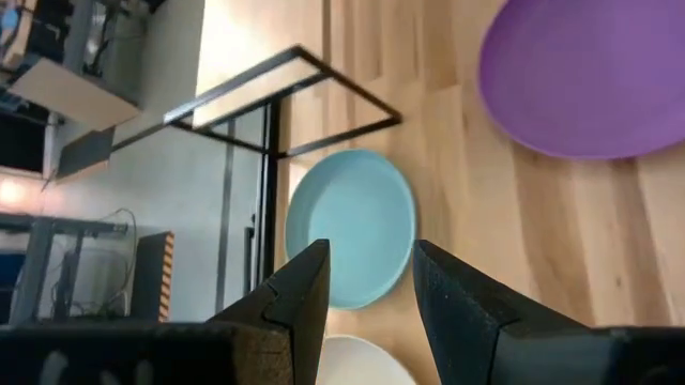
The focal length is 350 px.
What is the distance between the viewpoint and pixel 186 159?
243.8 centimetres

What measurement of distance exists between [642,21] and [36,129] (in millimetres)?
5283

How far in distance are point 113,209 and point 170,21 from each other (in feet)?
5.708

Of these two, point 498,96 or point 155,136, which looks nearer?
point 498,96

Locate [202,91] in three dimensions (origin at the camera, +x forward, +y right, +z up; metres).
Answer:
(0.402, -0.165, 0.121)

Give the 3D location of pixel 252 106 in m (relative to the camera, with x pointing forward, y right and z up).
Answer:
(0.346, -0.092, 0.089)

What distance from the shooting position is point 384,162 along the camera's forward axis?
15.40 inches

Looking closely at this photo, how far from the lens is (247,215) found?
1910 millimetres

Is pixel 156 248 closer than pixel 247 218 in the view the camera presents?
No

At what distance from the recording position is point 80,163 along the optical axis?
3.745 meters

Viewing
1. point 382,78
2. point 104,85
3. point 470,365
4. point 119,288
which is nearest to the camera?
point 470,365

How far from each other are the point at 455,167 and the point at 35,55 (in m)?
3.433

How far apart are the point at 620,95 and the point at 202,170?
7.618 feet

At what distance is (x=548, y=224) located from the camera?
11.77 inches

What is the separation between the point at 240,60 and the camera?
0.368m

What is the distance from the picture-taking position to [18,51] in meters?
2.475

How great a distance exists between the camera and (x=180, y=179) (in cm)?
243.8

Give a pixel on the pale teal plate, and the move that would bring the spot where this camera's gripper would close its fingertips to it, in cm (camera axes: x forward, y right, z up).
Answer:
[353, 224], offset (30.9, 0.1, -1.5)
